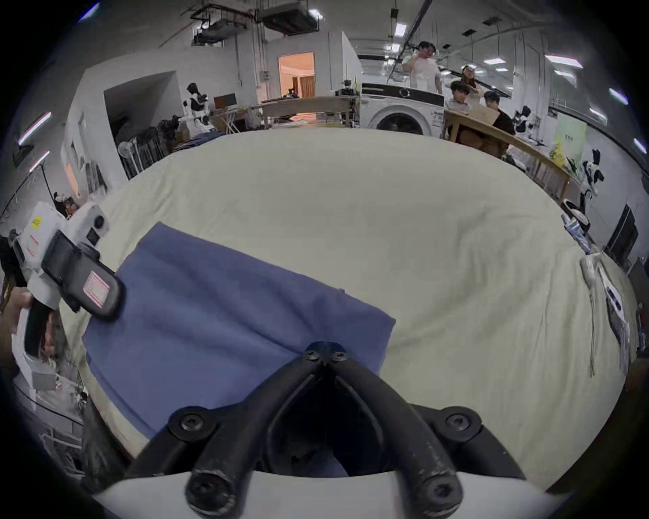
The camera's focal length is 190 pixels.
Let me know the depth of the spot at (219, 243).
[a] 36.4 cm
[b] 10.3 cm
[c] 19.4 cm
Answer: c
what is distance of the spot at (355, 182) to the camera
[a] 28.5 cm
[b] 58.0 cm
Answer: a
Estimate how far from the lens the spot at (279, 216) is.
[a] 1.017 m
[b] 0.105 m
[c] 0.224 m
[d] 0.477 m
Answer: c
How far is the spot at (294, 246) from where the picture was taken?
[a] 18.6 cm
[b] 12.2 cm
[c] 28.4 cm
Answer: a
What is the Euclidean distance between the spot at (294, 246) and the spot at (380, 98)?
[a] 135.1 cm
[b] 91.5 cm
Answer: a
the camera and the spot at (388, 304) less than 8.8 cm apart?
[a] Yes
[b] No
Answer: b
